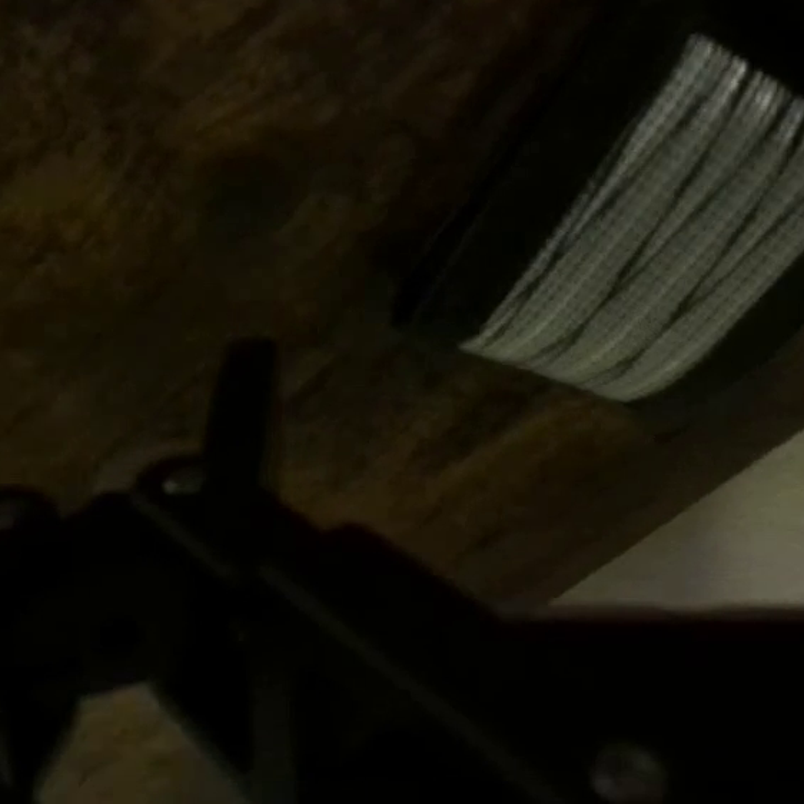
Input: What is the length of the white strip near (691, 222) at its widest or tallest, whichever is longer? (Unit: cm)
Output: 8.9
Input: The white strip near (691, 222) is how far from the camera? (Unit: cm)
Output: 24.3
